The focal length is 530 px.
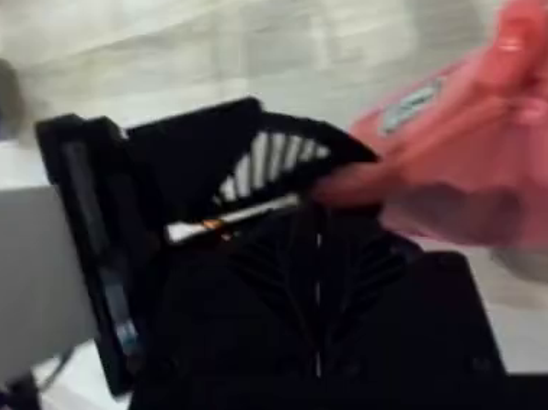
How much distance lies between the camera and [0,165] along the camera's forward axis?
2.368 ft

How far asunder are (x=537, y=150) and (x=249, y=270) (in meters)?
0.108

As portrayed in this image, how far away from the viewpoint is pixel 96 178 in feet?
0.626

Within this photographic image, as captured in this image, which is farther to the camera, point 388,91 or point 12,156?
point 12,156

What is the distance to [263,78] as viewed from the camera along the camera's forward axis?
35.4cm

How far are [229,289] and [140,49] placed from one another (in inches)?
13.94

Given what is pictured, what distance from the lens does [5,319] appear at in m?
0.154

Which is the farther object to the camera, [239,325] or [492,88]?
[492,88]

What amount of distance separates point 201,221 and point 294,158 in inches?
1.85

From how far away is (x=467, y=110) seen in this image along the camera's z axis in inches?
6.93

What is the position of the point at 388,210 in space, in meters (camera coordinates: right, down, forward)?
(0.049, 0.002, 0.224)

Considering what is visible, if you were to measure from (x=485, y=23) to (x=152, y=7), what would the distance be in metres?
0.273

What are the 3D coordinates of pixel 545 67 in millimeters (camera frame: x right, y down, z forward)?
(84, -43, 157)

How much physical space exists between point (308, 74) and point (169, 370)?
0.243m

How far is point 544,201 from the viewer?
0.633 feet

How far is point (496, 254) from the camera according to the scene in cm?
26.9

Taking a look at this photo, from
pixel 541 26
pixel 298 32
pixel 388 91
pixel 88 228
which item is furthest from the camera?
pixel 298 32

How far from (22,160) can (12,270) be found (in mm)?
564

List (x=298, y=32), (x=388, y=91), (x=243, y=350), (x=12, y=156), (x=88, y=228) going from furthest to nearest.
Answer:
(x=12, y=156)
(x=298, y=32)
(x=388, y=91)
(x=88, y=228)
(x=243, y=350)

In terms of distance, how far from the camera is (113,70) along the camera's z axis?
479 mm

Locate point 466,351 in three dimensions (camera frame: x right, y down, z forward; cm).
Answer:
(4.2, 3.2, 11.4)

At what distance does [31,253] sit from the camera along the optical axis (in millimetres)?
166

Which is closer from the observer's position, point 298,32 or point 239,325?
point 239,325
